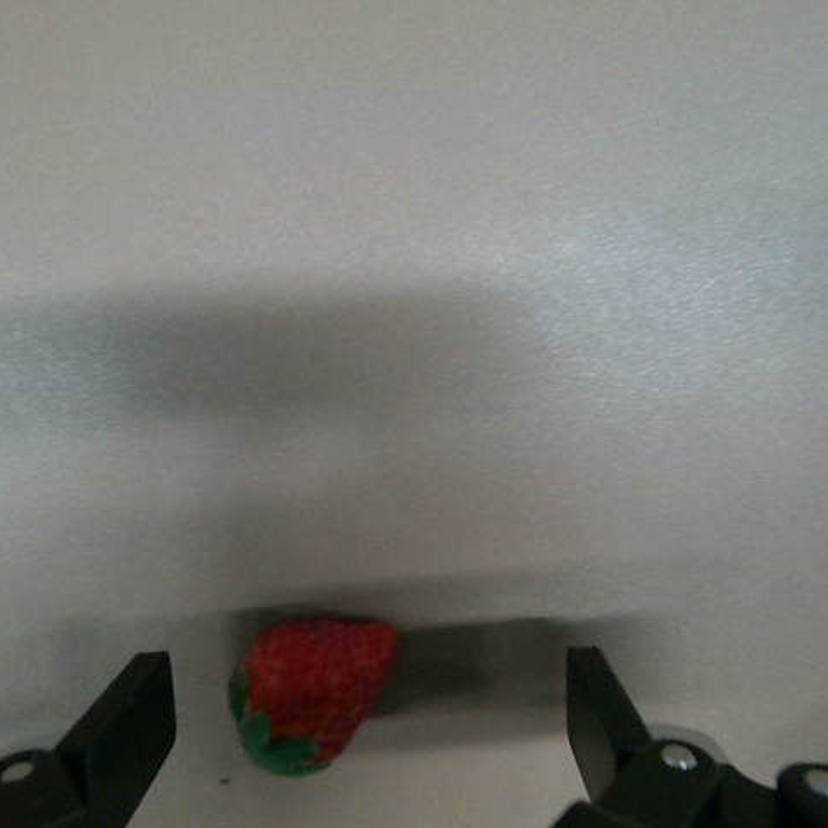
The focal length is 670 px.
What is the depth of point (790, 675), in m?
0.16
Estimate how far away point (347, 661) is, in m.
0.15
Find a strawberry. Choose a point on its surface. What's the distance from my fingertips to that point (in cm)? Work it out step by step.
Where the fingertips would meet: pixel (371, 659), depth: about 16.4 cm
Strawberry: pixel (309, 680), depth: about 14.0 cm
Forward = object depth - fingertip depth = 14.0 - 16.4 = -2.4 cm
Right of the fingertips: about -1.1 cm
Down from the fingertips: about -0.4 cm
Total distance = sqrt(forward^2 + right^2 + down^2) = sqrt((-2.4)^2 + (-1.1)^2 + (-0.4)^2) = 2.7 cm
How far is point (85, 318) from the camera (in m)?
0.15
